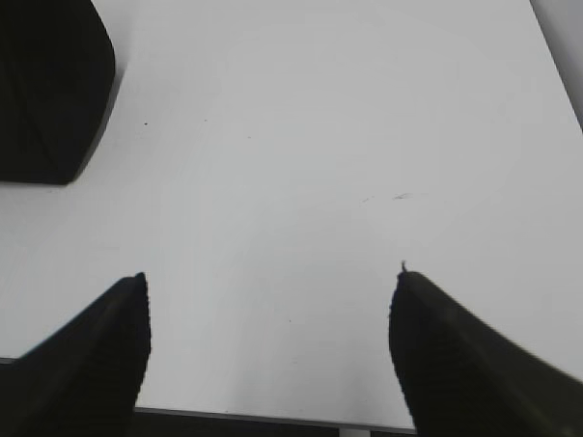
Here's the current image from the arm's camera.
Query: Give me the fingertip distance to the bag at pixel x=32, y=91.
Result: About 0.300 m.
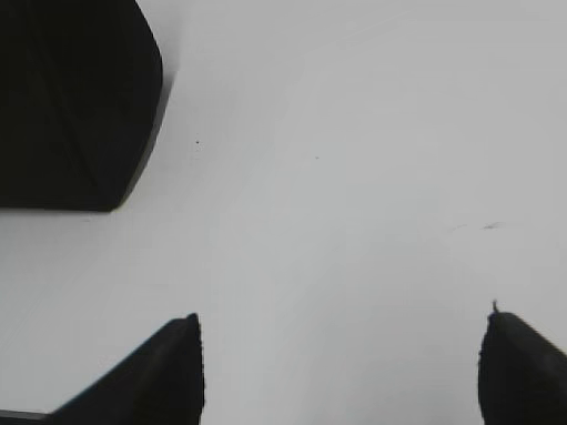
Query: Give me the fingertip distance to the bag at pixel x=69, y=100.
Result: About 0.299 m.
